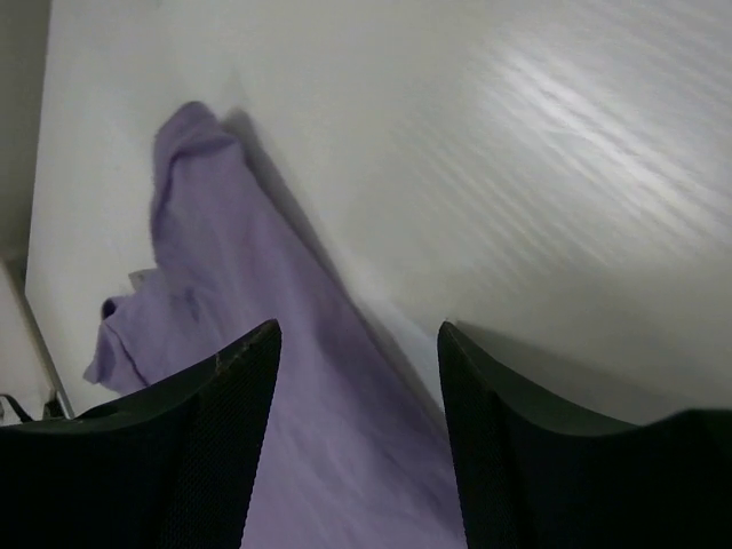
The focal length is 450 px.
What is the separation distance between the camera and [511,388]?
8.9 cm

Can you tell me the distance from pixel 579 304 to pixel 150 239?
25.4 centimetres

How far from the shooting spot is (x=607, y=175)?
11.1cm

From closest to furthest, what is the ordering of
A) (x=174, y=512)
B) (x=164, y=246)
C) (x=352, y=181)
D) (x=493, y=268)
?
(x=174, y=512) < (x=493, y=268) < (x=352, y=181) < (x=164, y=246)

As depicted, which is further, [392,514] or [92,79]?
[92,79]

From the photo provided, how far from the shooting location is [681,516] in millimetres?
36

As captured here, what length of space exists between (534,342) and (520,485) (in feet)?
0.23

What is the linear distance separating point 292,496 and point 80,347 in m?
0.30

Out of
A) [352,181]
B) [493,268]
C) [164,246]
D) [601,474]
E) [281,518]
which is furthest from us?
[164,246]

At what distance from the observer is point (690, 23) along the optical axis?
96 mm

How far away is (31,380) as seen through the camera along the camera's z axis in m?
0.52

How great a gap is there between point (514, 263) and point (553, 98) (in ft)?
0.15

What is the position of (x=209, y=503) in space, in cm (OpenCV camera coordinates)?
(-3.3, 4.6, 8.7)

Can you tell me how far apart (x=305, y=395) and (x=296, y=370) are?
0.038 feet

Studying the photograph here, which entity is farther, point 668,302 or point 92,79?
point 92,79

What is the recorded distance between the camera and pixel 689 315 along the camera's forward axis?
0.10m

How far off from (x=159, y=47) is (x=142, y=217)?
102mm

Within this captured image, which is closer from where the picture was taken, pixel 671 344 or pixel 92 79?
pixel 671 344

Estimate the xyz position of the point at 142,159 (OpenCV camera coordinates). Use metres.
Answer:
(-0.142, -0.068, 0.270)

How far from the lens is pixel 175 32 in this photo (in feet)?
0.74

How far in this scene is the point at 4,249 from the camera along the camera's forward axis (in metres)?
0.54

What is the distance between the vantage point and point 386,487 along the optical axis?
0.582ft

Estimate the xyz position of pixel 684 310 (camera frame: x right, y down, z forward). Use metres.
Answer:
(0.073, 0.009, 0.105)
